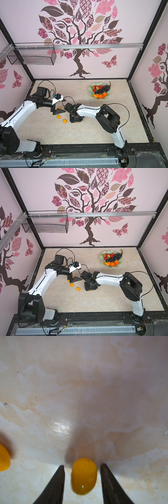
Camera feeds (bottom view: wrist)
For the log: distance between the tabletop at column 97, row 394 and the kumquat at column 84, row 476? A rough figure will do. around 6 centimeters
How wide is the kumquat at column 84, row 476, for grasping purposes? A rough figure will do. around 2 centimeters
